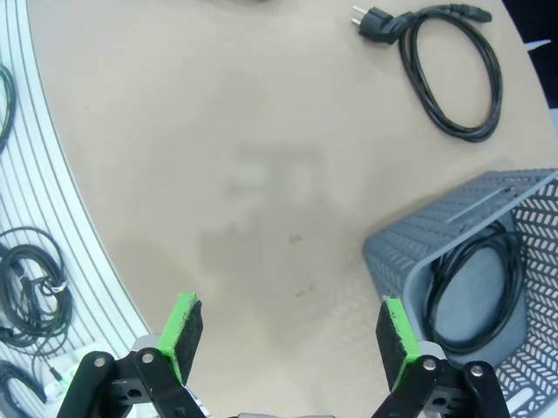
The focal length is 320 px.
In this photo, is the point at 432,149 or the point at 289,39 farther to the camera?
the point at 432,149

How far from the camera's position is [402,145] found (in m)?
0.308

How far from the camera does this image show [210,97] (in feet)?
0.952

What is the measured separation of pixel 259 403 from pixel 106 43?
0.451 m

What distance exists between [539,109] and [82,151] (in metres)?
0.567

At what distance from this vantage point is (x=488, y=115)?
30.9 cm

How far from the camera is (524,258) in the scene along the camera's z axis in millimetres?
323

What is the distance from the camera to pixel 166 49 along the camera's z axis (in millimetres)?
280

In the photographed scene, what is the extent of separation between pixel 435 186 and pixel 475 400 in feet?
0.934

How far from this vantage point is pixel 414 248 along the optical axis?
0.733ft

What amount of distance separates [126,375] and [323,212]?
0.251 metres

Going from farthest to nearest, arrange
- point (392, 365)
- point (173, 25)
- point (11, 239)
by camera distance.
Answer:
point (11, 239) → point (173, 25) → point (392, 365)

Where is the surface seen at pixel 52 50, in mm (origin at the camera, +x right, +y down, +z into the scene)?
(-272, -194, 267)

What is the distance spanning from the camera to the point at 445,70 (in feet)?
0.984

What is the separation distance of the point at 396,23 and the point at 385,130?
0.373 ft

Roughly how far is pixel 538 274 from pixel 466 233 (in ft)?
0.767

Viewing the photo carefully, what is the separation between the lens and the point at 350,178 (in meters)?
0.309

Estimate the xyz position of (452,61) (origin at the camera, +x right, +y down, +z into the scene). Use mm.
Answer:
(195, -177, 299)

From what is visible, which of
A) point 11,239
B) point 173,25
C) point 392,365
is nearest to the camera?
point 392,365

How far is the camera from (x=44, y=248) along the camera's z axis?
16.91 inches

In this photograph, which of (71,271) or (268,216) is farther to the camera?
(71,271)

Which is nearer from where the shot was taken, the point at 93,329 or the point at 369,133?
the point at 369,133

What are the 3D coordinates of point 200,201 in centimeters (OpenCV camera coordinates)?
(-8.0, -1.3, 30.2)
